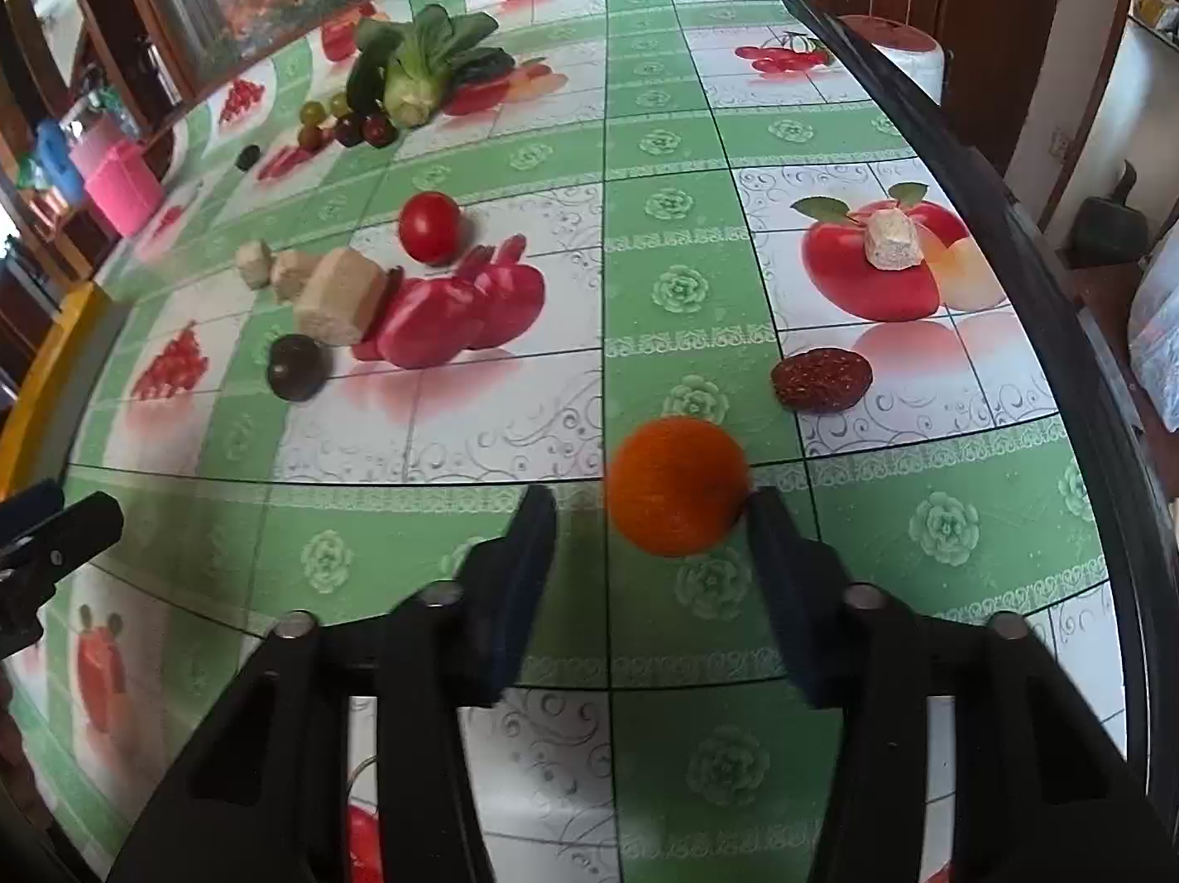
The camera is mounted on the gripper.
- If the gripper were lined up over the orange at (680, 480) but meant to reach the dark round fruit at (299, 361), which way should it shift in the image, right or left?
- Left
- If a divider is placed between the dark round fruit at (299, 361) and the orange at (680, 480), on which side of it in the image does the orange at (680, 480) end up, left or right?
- Right
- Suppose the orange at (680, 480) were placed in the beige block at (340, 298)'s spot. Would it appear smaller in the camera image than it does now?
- Yes
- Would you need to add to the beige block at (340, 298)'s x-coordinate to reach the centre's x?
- Yes
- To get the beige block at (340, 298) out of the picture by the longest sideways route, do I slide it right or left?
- Right
